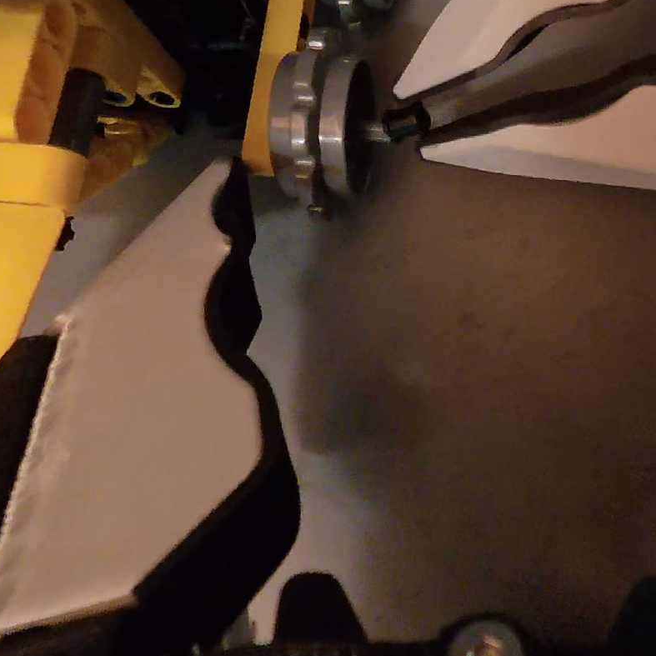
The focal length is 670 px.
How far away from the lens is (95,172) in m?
0.133

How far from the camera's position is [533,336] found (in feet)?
0.485

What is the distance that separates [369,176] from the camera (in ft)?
0.534

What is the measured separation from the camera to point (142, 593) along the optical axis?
0.070 metres

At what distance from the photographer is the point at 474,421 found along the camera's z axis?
14.9 cm

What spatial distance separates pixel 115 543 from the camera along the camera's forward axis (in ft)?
0.245

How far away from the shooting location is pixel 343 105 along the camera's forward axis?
0.130 m

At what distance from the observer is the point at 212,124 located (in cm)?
16.5

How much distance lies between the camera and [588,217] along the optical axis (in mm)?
148
